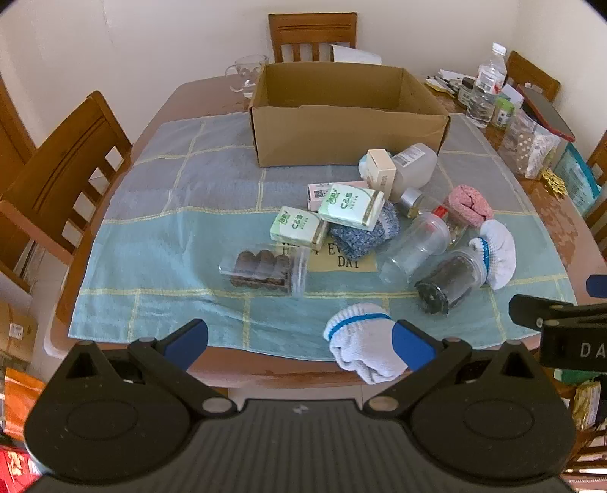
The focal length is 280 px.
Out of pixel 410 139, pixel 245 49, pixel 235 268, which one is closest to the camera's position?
pixel 235 268

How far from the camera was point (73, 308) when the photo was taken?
0.289m

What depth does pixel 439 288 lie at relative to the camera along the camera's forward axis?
250 mm

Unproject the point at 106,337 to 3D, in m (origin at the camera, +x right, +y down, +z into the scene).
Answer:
(-0.232, 0.097, 0.268)

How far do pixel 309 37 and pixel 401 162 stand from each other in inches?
39.64

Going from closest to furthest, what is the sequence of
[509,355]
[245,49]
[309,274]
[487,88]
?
1. [509,355]
2. [309,274]
3. [487,88]
4. [245,49]

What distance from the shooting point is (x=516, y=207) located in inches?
14.52

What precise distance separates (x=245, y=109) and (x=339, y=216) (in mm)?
403

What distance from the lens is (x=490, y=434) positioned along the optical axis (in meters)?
0.040

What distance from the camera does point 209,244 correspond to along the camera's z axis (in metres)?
0.336

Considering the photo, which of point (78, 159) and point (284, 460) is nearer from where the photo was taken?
point (284, 460)

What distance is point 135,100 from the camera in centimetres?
110.1

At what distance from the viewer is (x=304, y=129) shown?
0.358 m

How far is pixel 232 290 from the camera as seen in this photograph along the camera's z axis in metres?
0.304

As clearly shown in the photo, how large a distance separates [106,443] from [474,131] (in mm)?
691

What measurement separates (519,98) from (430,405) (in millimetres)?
1498

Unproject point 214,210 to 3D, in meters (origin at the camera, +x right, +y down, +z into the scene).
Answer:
(-0.118, -0.062, 0.369)

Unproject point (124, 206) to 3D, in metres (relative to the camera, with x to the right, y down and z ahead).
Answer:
(-0.282, -0.079, 0.383)

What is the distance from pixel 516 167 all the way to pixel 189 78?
132.7 cm

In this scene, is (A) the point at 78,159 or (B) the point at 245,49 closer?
(A) the point at 78,159

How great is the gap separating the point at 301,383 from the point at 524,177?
545 mm

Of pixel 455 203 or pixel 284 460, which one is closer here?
pixel 284 460

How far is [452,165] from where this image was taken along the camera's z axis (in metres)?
0.424
